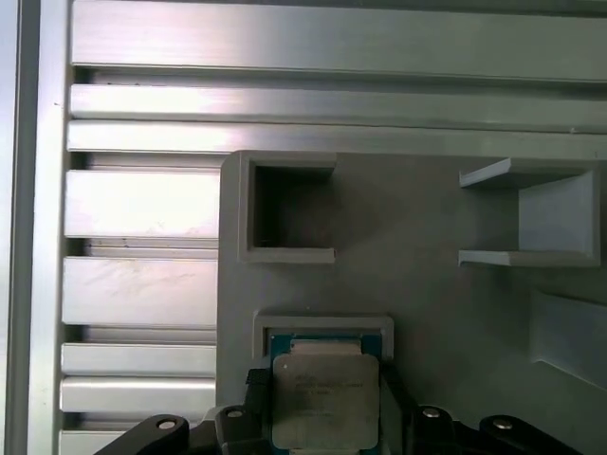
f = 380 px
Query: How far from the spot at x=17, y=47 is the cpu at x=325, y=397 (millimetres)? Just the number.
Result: 207
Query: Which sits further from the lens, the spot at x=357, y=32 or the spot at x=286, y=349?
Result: spot at x=357, y=32
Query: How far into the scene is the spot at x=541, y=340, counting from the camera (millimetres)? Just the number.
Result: 165
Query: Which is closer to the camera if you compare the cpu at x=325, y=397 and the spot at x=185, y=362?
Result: cpu at x=325, y=397
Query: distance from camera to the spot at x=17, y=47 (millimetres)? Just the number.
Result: 172
